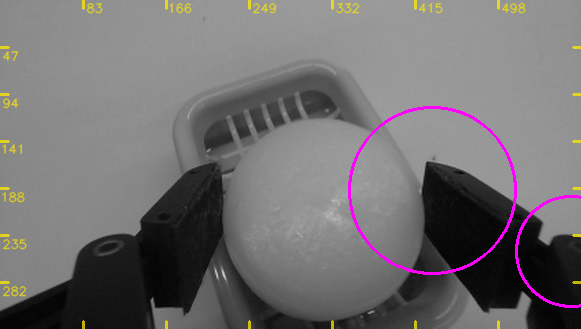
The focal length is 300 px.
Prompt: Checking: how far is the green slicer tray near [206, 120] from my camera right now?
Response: 135 mm

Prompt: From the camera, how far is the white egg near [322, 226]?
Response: 76 mm

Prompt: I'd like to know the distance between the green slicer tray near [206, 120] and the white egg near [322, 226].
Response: 83 mm

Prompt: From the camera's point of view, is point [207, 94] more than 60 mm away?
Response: yes

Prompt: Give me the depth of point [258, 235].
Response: 78 mm

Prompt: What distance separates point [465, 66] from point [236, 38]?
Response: 143 mm

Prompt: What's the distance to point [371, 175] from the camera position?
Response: 83 mm

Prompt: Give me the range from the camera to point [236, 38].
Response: 189 mm

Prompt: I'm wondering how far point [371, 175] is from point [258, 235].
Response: 35 mm

